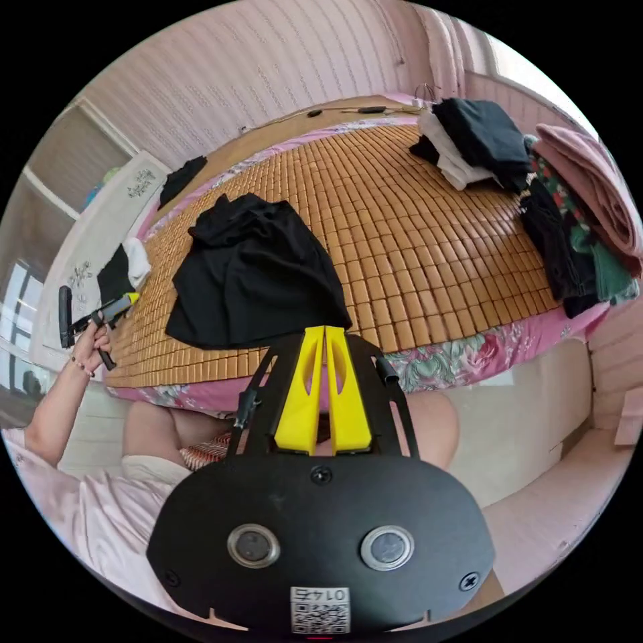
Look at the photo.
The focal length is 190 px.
Taking depth into account, the surface at column 206, row 353 and the surface at column 181, row 266 are 33 centimeters apart.
The scene depth at the surface at column 212, row 329 is 36 centimeters.
The estimated depth of the surface at column 206, row 353 from the camera is 35 centimeters.
Measured in 3D, the distance from the surface at column 193, row 368 to the surface at column 341, row 279 is 36 centimeters.
Given the surface at column 341, row 279 and the surface at column 198, row 228, the farther one from the lens is the surface at column 198, row 228.
The z-distance from the camera to the surface at column 181, row 266 is 46 centimeters.
The surface at column 193, row 368 lies at roughly 35 centimeters from the camera.
